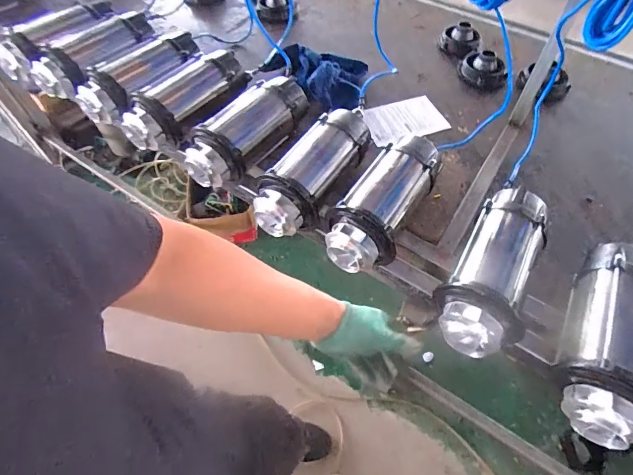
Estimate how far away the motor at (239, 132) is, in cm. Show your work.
Opposite edges: (191, 178), (297, 82)
True size ≈ 31.5 cm
Apparent size = √((297 - 191)² + (178 - 82)²) = 143 px
Focal length ≈ 380 px
Depth = focal length × true size / apparent size = 380 × 31.5 / 143 = 83.7 cm
